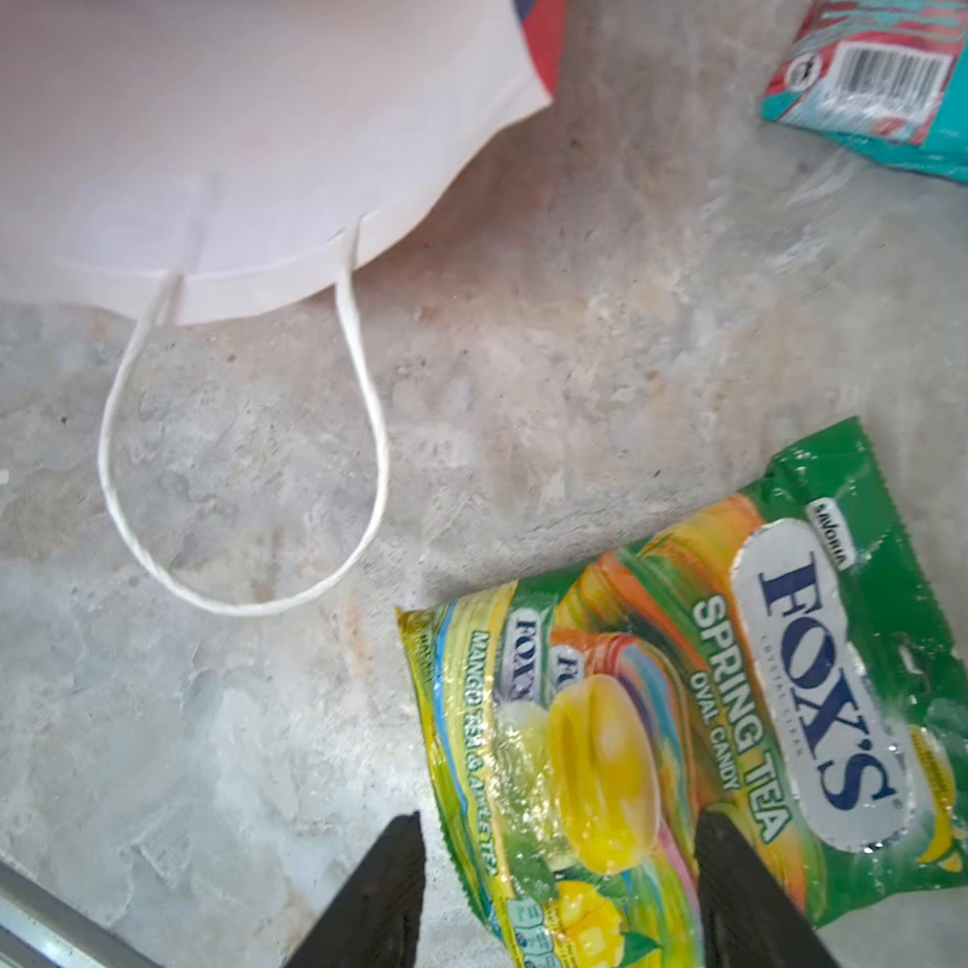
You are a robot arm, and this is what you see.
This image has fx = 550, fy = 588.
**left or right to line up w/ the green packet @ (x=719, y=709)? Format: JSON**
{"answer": "right"}

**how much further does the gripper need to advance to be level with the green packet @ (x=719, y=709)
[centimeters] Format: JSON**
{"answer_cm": 6.2}

